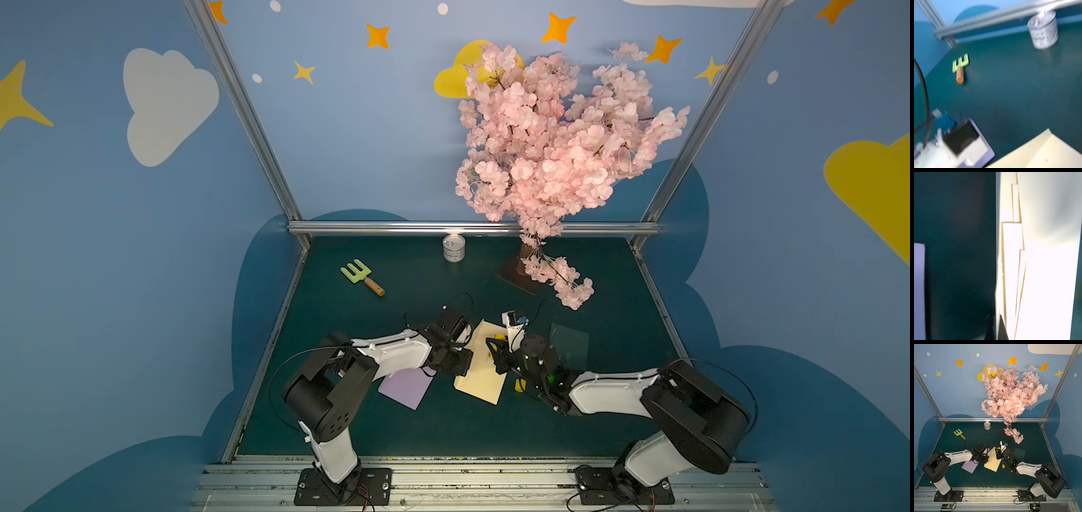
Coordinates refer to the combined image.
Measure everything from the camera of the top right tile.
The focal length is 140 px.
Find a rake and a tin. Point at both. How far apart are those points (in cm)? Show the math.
Rake: pixel (960, 66), depth: about 55.8 cm
Tin: pixel (1043, 32), depth: about 38.8 cm
Gap in the image plane: about 29.4 cm
Depth gap = 55.8 - 38.8 = 17.0 cm
Total distance = sqrt(gap in the image plane^2 + depth gap^2) = sqrt(29.4^2 + 17.0^2) = 34.0 cm
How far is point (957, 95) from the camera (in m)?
0.447
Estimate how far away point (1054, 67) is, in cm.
35.7
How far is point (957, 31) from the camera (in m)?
0.635
